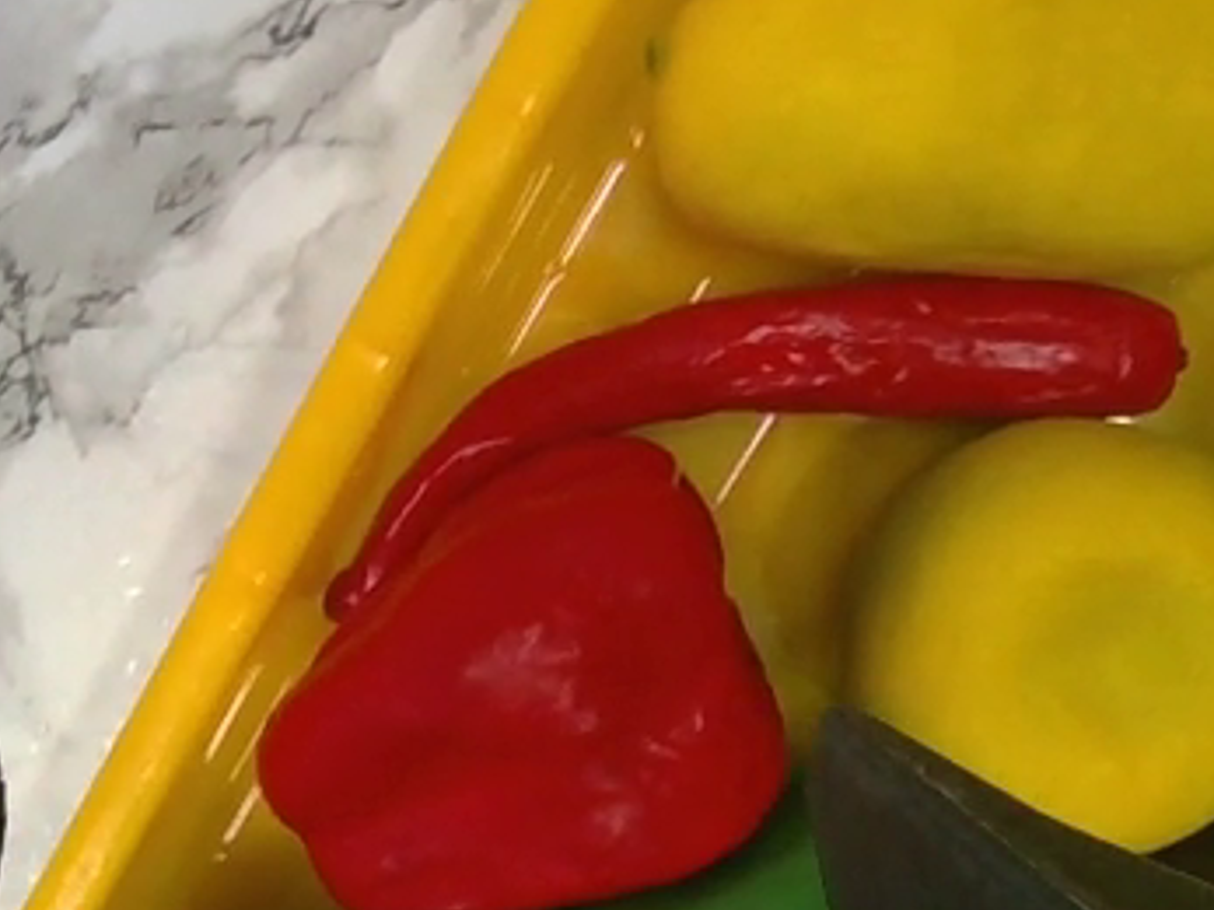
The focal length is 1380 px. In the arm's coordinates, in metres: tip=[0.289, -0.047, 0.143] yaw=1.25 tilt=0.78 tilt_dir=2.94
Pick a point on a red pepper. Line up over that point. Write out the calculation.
Red pepper: at (537, 729)
Going straight down, the gripper lands at: (466, 656)
Gap right in the image ~ 0.010 m
Gap up in the image ~ -0.011 m
Image right, in the arm's axes = (cos(yaw), sin(yaw)) = (cos(1.25), sin(1.25)) = (0.315, 0.949)
Image up, in the arm's axes = (-sin(yaw), cos(yaw)) = (-0.949, 0.315)
Move = gap right * image right + gap up * image up = 0.010 * (0.315, 0.949) + (-0.011) * (-0.949, 0.315) = (0.014, 0.006) m
Goal = tip + move = (0.289, -0.047) + (0.014, 0.006) = (0.303, -0.041) m
Distance to move = sqrt(0.014**2 + 0.006**2) = 0.015 m
Lined up to begin with (within 0.02 m)? 0.015 < 0.02, so yes
